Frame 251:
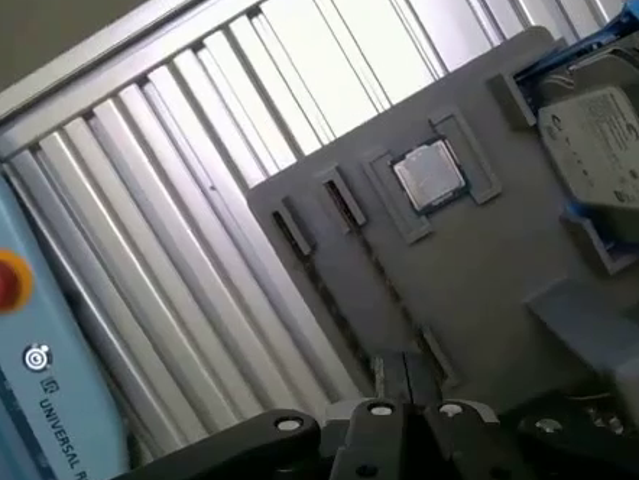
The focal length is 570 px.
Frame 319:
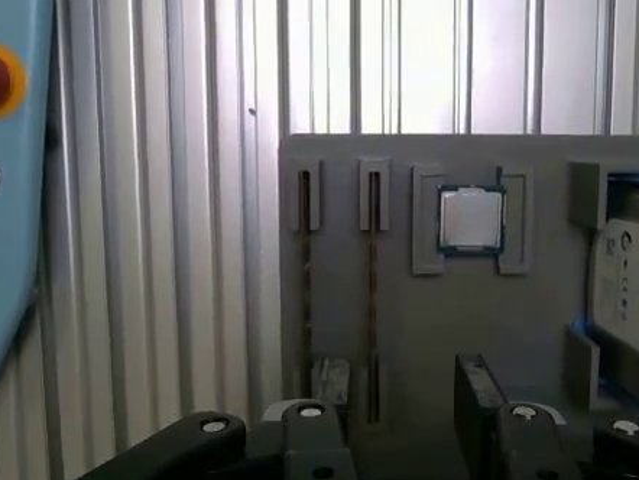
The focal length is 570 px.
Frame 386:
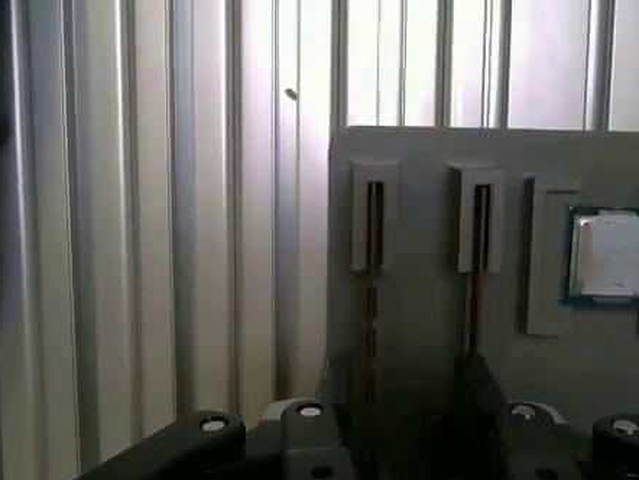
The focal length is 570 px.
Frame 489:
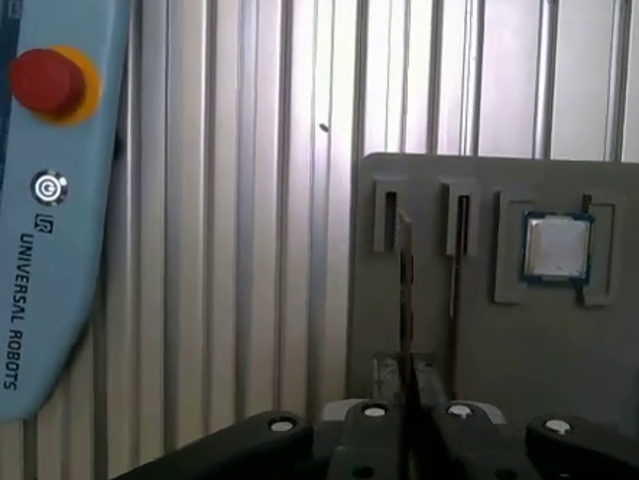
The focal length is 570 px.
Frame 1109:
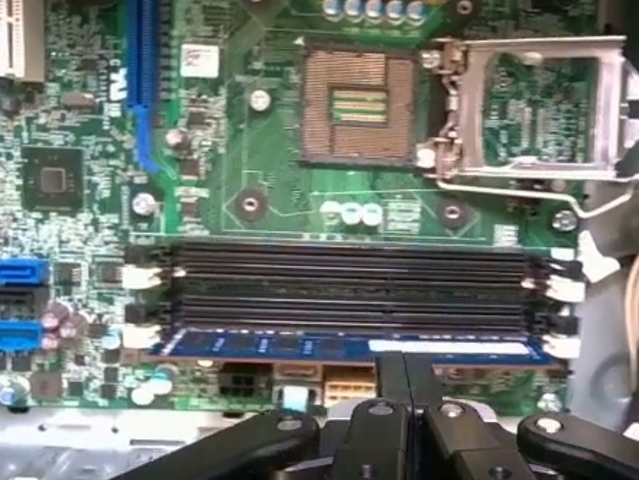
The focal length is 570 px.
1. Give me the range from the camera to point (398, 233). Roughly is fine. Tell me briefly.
213 millimeters, roughly.
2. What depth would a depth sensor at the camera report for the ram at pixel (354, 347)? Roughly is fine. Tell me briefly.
198 millimeters from the camera.
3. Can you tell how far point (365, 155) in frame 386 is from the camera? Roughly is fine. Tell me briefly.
Approximately 209 millimeters.
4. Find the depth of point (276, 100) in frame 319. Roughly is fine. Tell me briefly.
It's 317 millimeters away.
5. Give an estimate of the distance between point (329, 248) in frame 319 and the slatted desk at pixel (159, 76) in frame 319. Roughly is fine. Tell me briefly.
roughly 134 millimeters
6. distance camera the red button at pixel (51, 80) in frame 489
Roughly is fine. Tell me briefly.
I'd estimate 258 millimeters.
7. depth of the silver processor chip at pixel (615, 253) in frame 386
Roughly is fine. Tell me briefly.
Around 198 millimeters.
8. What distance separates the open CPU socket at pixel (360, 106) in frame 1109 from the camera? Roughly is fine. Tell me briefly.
The camera is 206 millimeters from the open CPU socket at pixel (360, 106) in frame 1109.
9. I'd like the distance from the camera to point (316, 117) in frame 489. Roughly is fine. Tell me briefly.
Somewhere near 304 millimeters.
